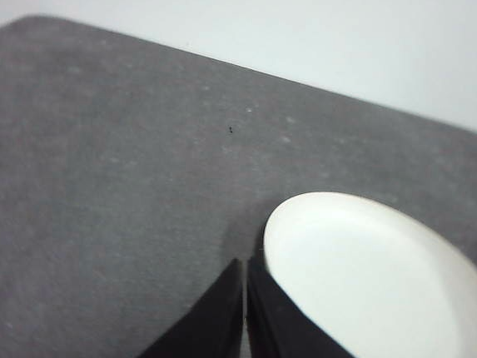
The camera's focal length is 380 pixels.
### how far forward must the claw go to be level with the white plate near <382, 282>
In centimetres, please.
It's 16.3 cm.

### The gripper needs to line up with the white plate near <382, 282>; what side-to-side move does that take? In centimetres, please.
For the white plate near <382, 282>: 11.4 cm right.

